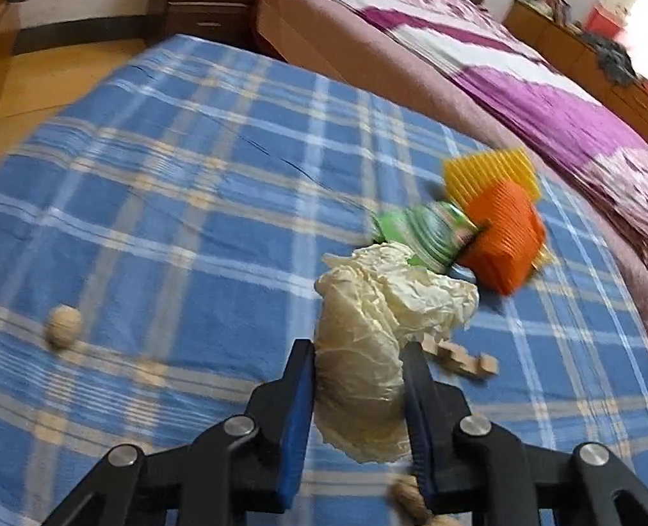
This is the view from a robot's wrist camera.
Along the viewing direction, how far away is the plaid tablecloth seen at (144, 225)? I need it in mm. 204
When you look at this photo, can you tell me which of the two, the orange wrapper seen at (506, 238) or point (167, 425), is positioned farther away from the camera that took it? orange wrapper seen at (506, 238)
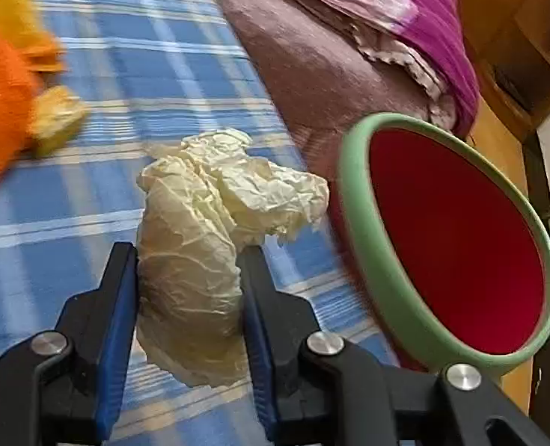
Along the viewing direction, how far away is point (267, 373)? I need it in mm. 81
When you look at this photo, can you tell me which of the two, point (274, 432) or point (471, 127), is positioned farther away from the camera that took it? point (471, 127)
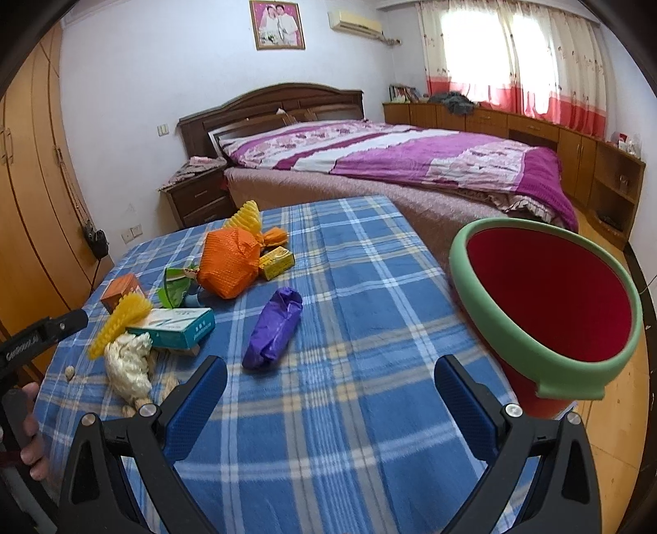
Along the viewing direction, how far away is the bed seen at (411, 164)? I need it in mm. 743
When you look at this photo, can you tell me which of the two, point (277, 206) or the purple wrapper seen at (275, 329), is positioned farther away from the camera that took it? point (277, 206)
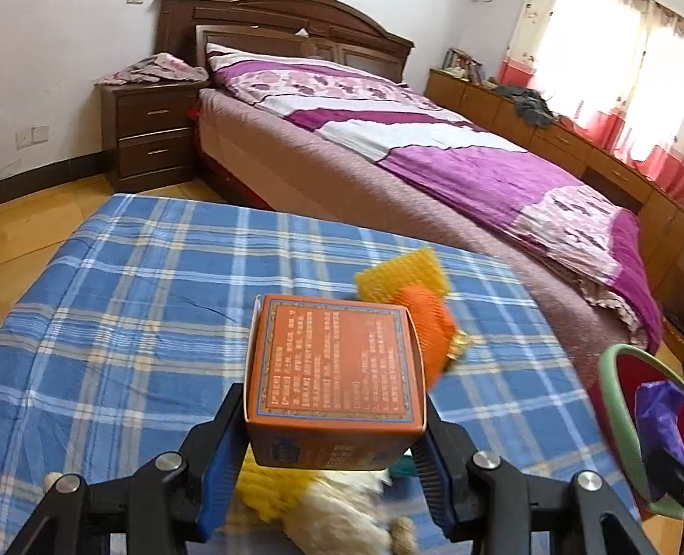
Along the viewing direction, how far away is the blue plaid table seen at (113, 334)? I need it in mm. 237
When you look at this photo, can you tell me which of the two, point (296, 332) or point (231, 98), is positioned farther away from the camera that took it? point (231, 98)
